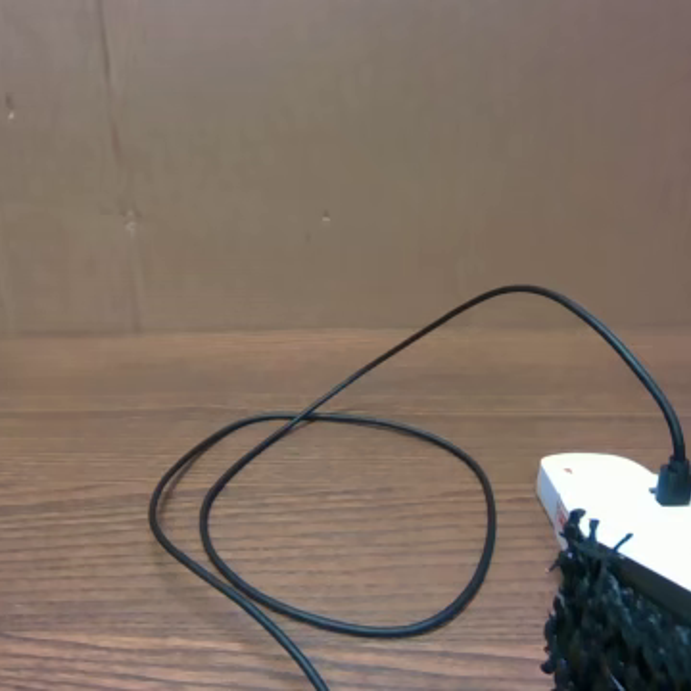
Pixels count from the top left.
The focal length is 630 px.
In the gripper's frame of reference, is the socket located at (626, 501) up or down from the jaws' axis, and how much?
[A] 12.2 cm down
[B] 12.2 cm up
A
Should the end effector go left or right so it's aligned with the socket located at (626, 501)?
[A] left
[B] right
B
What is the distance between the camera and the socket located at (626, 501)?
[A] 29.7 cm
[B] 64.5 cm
A
